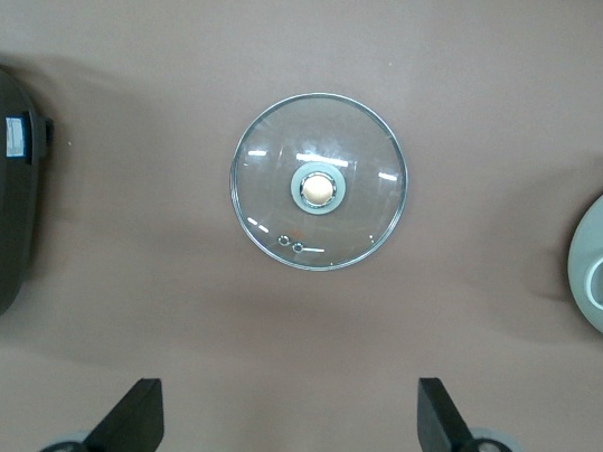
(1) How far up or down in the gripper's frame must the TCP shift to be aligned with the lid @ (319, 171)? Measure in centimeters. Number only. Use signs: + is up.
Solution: +9.5
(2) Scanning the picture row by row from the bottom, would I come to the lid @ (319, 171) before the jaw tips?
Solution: no
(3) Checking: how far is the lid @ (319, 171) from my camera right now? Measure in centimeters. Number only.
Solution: 56.4
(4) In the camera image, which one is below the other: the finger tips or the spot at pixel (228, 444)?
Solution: the spot at pixel (228, 444)
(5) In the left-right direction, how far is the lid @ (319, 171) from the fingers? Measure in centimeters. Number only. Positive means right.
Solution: +1.0
